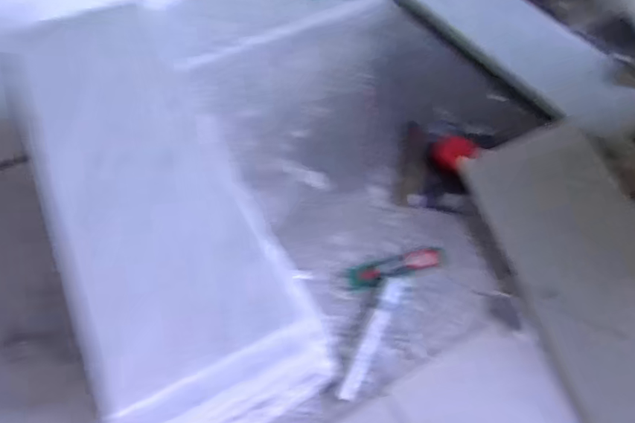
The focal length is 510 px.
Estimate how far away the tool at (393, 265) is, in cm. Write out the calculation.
Edges: (346, 280), (441, 254)
Real size parallel to the image plane ≈ 11.4 cm
Apparent size = √((441 − 346)² + (280 − 254)²) = 98 px
Distance = focal length × real size / apparent size = 510 × 11.4 / 98 = 59.3 cm
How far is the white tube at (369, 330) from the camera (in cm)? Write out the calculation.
Edges: (401, 275), (340, 399)
Real size parallel to the image plane ≈ 14.8 cm
Apparent size = √((401 − 340)² + (399 − 275)²) = 138 px
Distance = focal length × real size / apparent size = 510 × 14.8 / 138 = 54.7 cm
